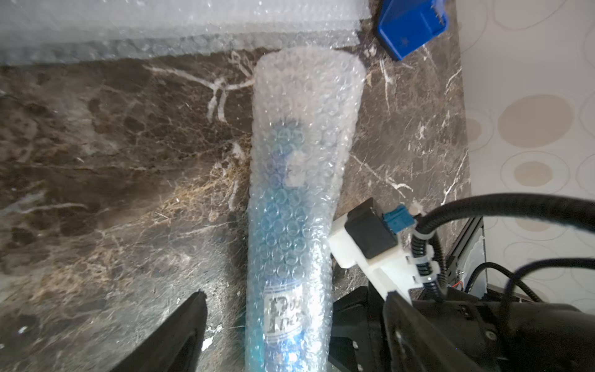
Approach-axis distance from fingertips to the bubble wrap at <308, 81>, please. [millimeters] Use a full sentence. In the pointing direction, the distance still to close between the jaws and the bubble wrap at <308, 81> is 87 millimeters.
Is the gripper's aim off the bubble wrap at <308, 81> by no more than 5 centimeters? no
